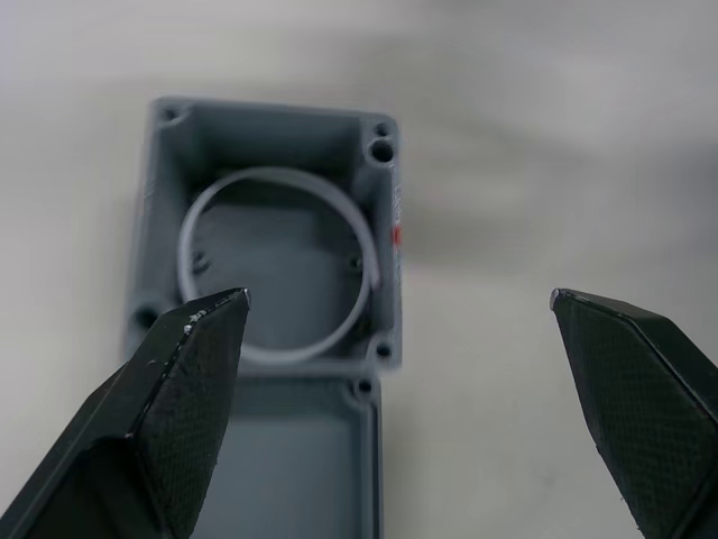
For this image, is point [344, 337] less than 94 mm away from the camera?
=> No.
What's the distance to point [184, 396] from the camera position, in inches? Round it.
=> About 3 in.
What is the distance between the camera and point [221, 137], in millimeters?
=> It's about 149 mm away.
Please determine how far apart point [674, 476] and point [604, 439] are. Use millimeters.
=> Around 18 mm.
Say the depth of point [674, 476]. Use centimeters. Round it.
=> Estimated at 6 cm.
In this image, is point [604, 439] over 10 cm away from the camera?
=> No.
